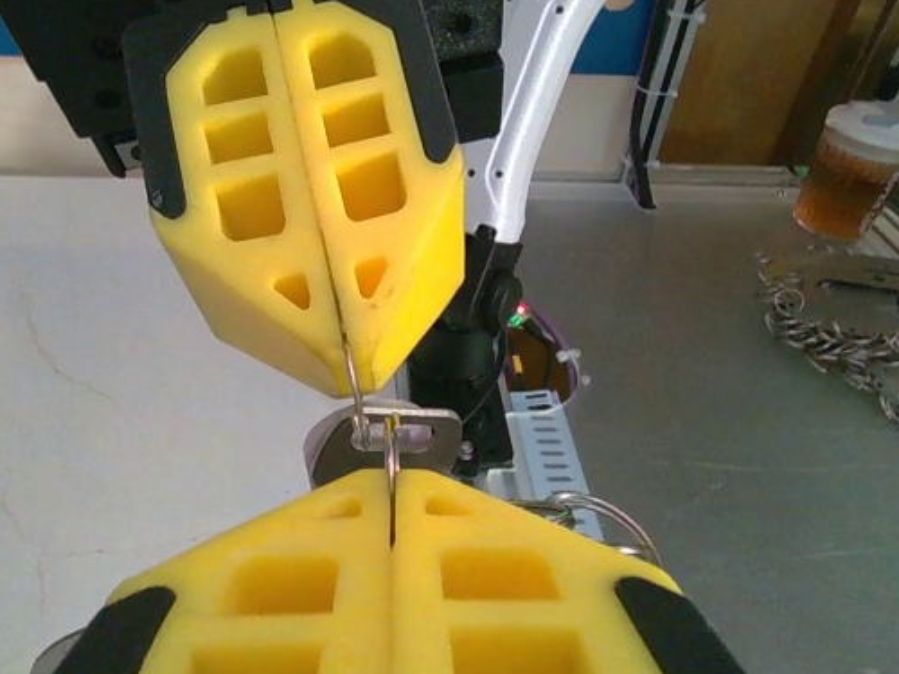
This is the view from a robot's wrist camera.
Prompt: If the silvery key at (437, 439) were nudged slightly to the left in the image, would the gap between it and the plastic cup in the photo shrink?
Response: no

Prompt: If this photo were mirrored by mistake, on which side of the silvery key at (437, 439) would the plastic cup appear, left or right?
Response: left

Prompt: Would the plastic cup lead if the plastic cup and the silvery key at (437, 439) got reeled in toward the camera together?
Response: no

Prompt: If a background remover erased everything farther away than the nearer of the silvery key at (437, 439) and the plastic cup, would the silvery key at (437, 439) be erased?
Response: no

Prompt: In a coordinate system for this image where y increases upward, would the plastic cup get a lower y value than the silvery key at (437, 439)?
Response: no

